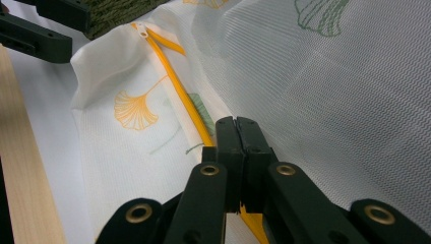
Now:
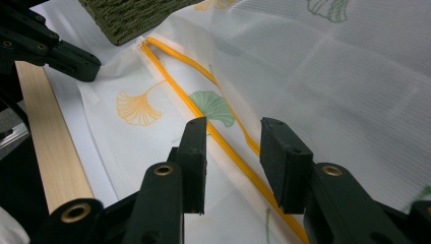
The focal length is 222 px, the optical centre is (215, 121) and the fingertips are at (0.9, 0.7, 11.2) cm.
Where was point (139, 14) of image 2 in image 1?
[116, 5]
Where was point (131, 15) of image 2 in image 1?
[107, 7]
